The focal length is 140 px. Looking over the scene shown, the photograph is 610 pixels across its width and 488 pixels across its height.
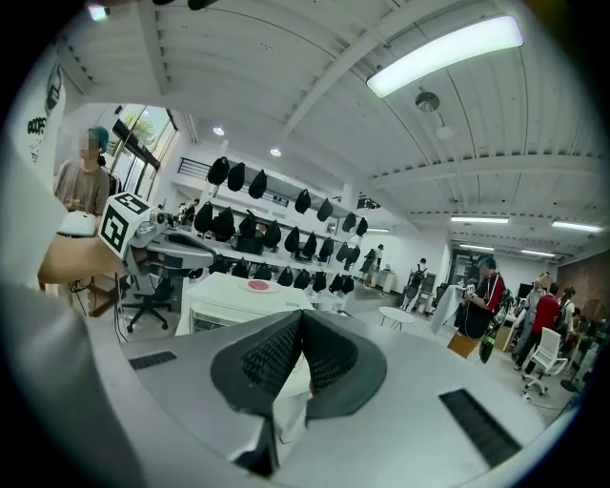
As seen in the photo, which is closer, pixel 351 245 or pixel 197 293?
pixel 197 293

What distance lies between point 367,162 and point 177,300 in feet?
11.54

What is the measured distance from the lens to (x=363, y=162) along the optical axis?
231.0cm

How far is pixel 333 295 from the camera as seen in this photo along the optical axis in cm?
185.2

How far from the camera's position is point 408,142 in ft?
4.90

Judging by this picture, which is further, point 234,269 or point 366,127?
point 366,127

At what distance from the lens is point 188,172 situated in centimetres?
573.5

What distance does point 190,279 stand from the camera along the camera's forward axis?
1064mm

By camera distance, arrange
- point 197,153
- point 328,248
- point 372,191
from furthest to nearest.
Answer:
1. point 197,153
2. point 372,191
3. point 328,248

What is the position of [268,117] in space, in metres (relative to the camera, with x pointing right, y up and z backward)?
(-0.578, 1.889, -1.771)

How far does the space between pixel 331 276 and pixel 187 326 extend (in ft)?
5.65

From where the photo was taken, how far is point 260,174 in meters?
1.23

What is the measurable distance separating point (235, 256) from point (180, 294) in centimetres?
96.7

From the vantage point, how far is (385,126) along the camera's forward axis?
139.4 cm

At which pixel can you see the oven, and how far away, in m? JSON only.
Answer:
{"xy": [237, 296], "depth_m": 0.427}

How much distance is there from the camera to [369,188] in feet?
9.03

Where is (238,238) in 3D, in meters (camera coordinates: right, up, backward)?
(-0.658, 0.023, -1.334)

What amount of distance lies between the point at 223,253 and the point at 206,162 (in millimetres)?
7710
